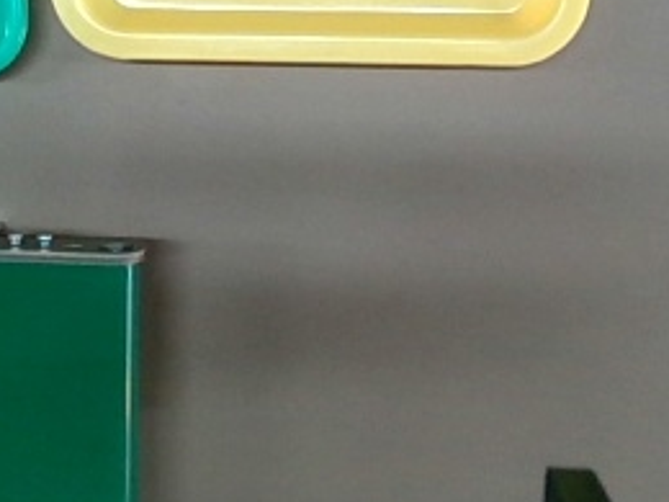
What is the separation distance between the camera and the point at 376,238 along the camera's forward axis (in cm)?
53.1

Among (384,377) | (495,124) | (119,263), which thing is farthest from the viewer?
(384,377)

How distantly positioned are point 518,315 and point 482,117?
109 millimetres

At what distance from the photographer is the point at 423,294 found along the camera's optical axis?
1.769ft

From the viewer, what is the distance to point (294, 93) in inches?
20.16

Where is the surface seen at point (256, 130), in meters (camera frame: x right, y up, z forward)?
(-0.041, 0.064, 0.517)

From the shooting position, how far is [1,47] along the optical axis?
1.593ft

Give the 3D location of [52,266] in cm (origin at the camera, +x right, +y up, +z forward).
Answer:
(-13.1, -0.6, 46.6)

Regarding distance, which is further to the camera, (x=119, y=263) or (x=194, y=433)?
(x=194, y=433)

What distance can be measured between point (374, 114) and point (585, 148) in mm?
112

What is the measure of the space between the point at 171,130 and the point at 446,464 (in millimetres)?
236

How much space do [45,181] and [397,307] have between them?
0.650 feet

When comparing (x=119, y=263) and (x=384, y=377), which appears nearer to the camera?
(x=119, y=263)

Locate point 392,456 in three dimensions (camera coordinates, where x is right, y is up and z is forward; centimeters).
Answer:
(3.1, -11.1, 56.2)

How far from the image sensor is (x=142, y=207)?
52.6 cm

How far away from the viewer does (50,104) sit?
51.3cm

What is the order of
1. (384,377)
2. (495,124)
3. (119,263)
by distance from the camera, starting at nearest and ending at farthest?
(119,263) < (495,124) < (384,377)

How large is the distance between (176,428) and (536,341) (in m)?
0.201

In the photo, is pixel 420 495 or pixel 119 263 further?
pixel 420 495

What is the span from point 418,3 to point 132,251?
190mm

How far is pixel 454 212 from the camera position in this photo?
52.8cm

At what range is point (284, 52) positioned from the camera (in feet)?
1.592

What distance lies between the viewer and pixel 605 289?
540 mm
